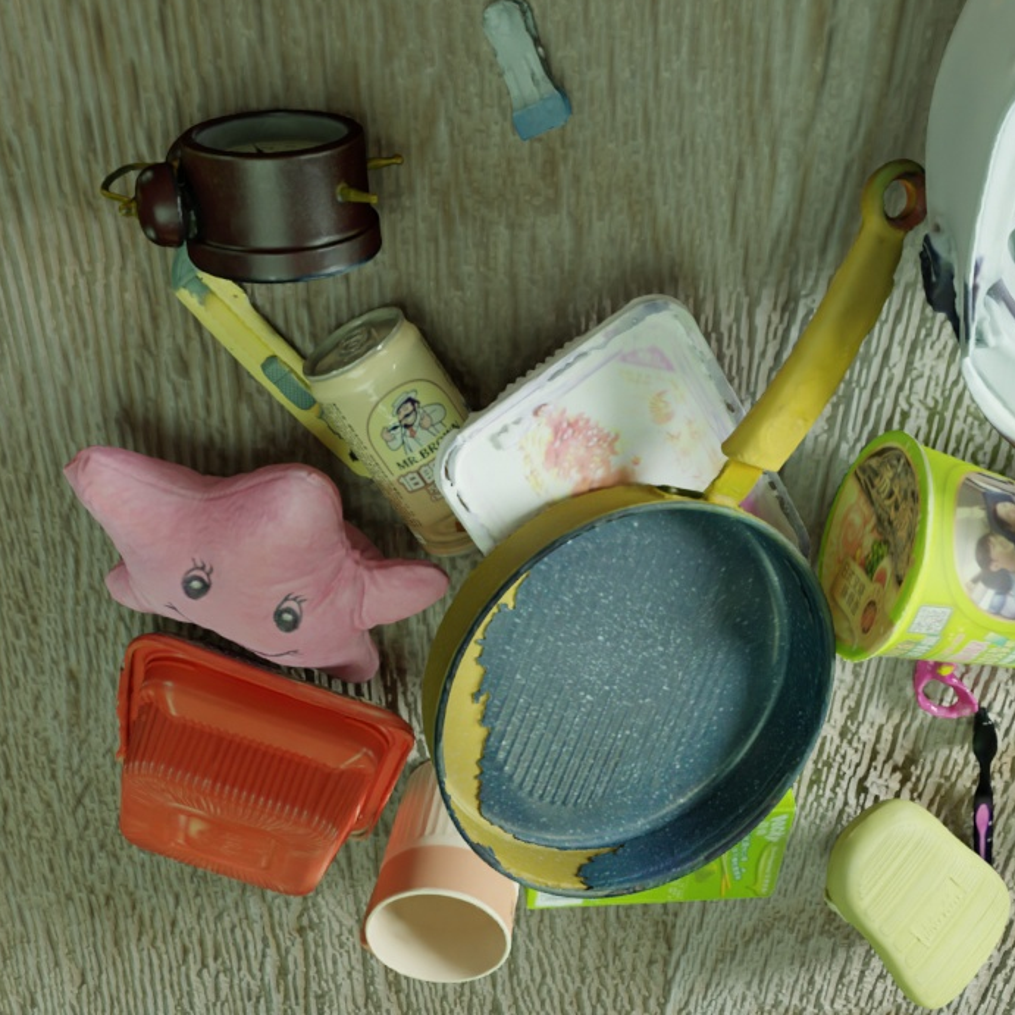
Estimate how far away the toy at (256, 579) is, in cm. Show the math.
Edge pixels: (63, 469), (431, 606)
True span ≈ 19.9 cm
Apparent span = √((431 - 63)² + (606 - 469)²) = 393 px
Focal length ≈ 1350 px
Distance from the camera = focal length × true span / apparent span = 1350 × 19.9 / 393 = 68.4 cm
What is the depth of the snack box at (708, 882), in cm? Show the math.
Edge pixels: (526, 905), (795, 801)
True span ≈ 17.5 cm
Apparent span = √((795 - 526)² + (905 - 801)²) = 288 px
Distance from the camera = focal length × true span / apparent span = 1350 × 17.5 / 288 = 82.0 cm
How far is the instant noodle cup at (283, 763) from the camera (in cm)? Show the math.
Edge pixels: (117, 692), (395, 786)
True span ≈ 16.6 cm
Apparent span = √((395 - 117)² + (786 - 692)²) = 293 px
Distance from the camera = focal length × true span / apparent span = 1350 × 16.6 / 293 = 76.5 cm
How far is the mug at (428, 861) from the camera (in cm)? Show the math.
Edge pixels: (431, 763), (373, 954)
True span ≈ 11.9 cm
Apparent span = √((431 - 373)² + (954 - 763)²) = 200 px
Distance from the camera = focal length × true span / apparent span = 1350 × 11.9 / 200 = 80.3 cm
